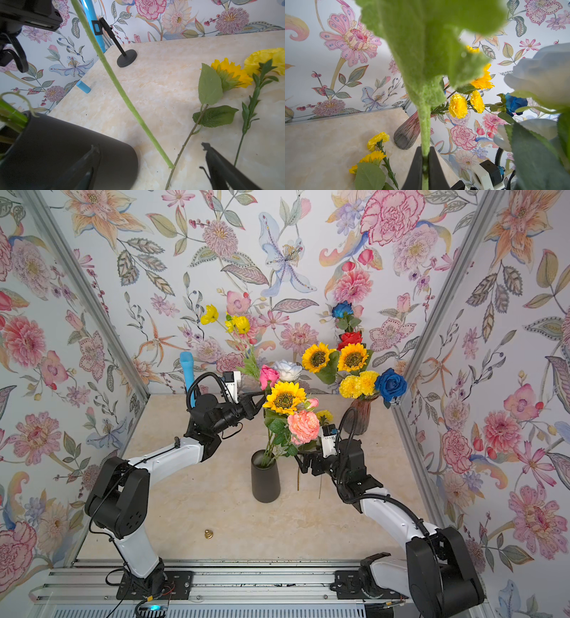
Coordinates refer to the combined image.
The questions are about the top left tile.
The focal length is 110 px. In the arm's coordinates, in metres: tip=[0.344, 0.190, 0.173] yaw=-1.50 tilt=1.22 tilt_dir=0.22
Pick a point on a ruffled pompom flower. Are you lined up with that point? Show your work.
Ruffled pompom flower: pixel (276, 60)
Spot straight below the gripper: (184, 178)
Gap right in the picture: about 0.223 m
Gap up in the picture: about 0.168 m
Picture right, in the arm's axes = (cos(yaw), sin(yaw)) = (cos(-1.50), sin(-1.50)) = (0.071, -0.997)
Picture up, in the arm's axes = (-sin(yaw), cos(yaw)) = (0.997, 0.071)
Move = gap right * picture right + gap up * picture up = 0.223 * (0.071, -0.997) + 0.168 * (0.997, 0.071) = (0.183, -0.210) m
Goal = tip + move = (0.344, 0.190) + (0.183, -0.210) = (0.527, -0.020) m
Distance to move = sqrt(0.183^2 + (-0.210)^2) = 0.279 m
Lined up (within 0.02 m)? 0.279 >= 0.02, so no
